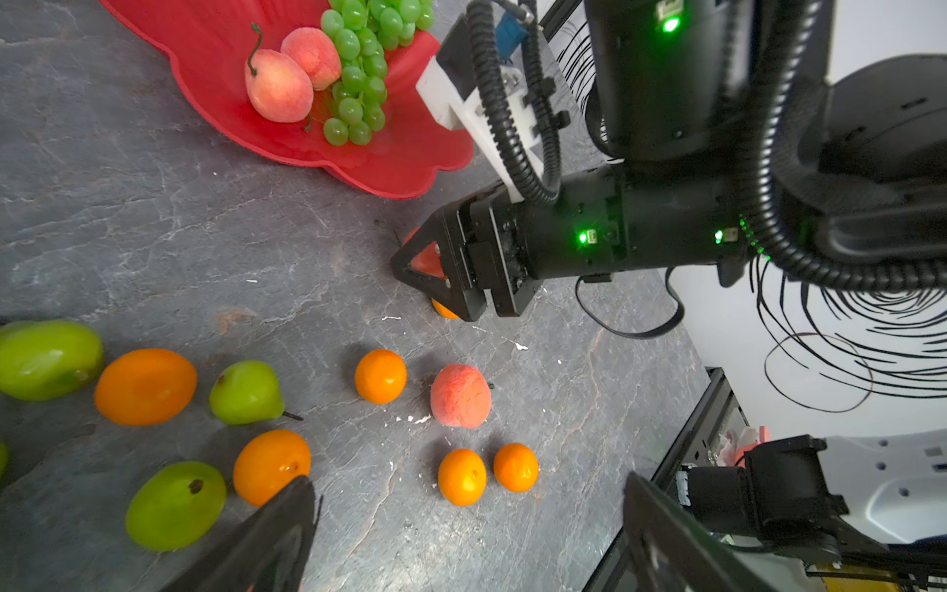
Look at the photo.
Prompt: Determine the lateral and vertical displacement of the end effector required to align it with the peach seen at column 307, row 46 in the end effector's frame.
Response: 0.119 metres left and 0.133 metres up

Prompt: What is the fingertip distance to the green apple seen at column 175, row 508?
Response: 0.126 metres

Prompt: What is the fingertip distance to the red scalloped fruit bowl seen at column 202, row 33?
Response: 0.319 metres

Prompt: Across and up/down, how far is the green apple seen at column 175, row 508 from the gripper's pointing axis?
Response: 0.117 metres left and 0.041 metres down

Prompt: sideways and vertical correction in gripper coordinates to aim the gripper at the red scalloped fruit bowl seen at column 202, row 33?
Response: 0.184 metres left and 0.138 metres up

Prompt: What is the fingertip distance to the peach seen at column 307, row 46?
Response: 0.295 metres

